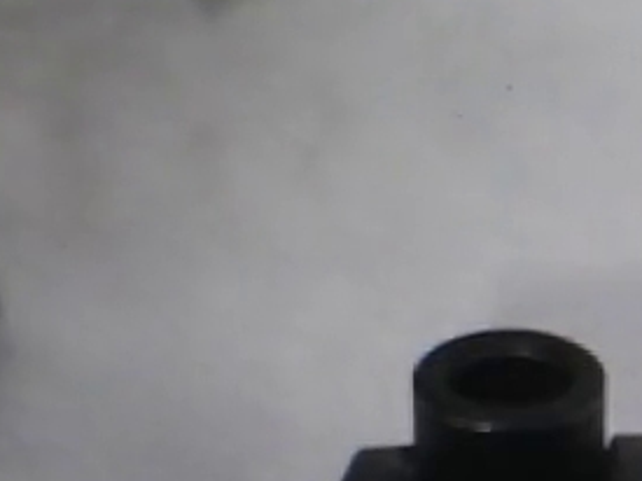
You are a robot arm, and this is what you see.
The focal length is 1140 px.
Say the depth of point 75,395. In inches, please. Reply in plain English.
Along the camera's viewing axis, point 75,395 is 9.1 inches out.
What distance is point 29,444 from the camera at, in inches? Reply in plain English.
The range from the camera to point 29,444 is 9.1 inches.
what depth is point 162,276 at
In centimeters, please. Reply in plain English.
From the viewpoint of this photo, point 162,276 is 22.8 centimeters away.
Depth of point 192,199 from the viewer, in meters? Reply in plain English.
From where the picture was taken, point 192,199 is about 0.227 meters away.
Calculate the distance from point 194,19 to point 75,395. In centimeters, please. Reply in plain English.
A string stretched from point 194,19 to point 75,395 would measure 7.5 centimeters.
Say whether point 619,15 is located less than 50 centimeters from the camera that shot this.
Yes.
